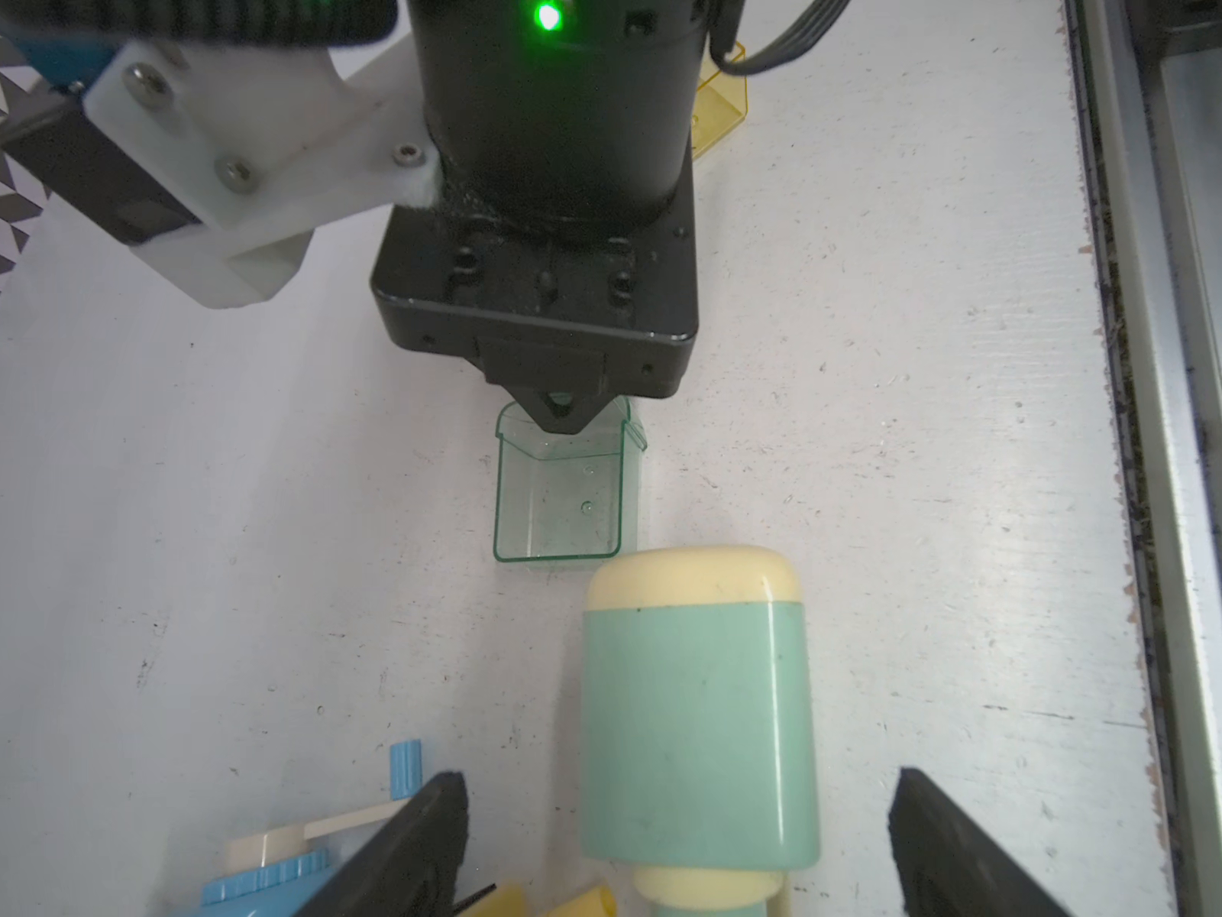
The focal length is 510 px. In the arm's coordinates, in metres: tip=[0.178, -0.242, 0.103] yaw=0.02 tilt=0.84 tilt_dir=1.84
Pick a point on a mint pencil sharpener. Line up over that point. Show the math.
Mint pencil sharpener: at (698, 714)
Spot straight below the gripper: (680, 765)
Error right in the picture ≈ 0.004 m
Error up in the picture ≈ 0.010 m
Picture right, in the arm's axes = (cos(yaw), sin(yaw)) = (cos(0.02), sin(0.02)) = (1.000, 0.020)
Picture up, in the arm's axes = (-sin(yaw), cos(yaw)) = (-0.020, 1.000)
Move = error right × picture right + error up × picture up = 0.004 × (1.000, 0.020) + 0.010 × (-0.020, 1.000) = (0.004, 0.010) m
Target = tip + move = (0.178, -0.242) + (0.004, 0.010) = (0.182, -0.232) m
Distance to move = √(0.004² + 0.010²) = 0.011 m
Lined up before moving (within 0.02 m)? 0.011 < 0.02, so yes
